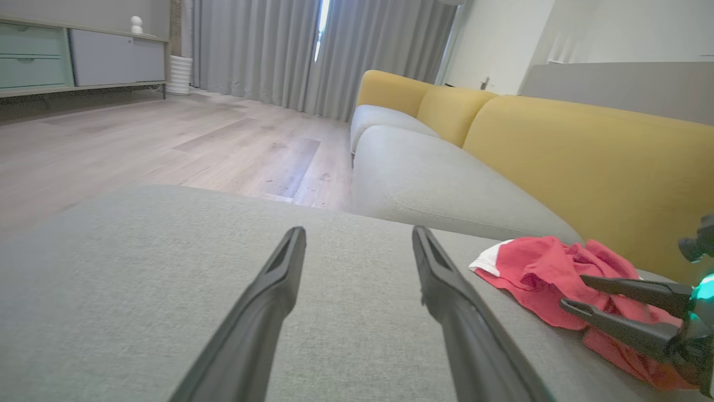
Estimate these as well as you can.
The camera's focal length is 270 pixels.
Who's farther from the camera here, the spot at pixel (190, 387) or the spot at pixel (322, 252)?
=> spot at pixel (322, 252)
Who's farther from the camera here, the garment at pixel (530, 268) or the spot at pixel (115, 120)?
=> spot at pixel (115, 120)
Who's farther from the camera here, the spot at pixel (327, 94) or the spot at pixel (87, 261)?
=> spot at pixel (327, 94)
